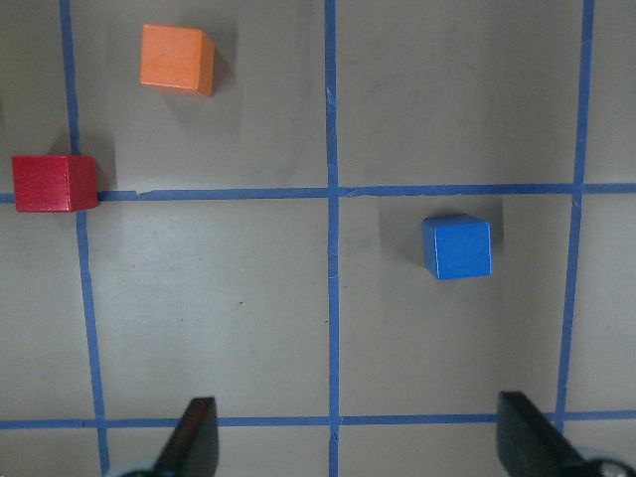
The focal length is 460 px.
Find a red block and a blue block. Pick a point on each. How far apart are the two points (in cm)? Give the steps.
Red block: at (50, 183), depth ≈ 39.5 cm
Blue block: at (458, 252), depth ≈ 40.3 cm
Difference across the image ≈ 35.7 cm
Depth difference = 40.3 - 39.5 = 0.8 cm
Total distance = √(difference across the image² + depth difference²) = √(35.7² + 0.8²) = 35.7 cm
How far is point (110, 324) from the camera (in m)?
0.466
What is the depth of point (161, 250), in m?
0.454
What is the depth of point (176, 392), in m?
0.478
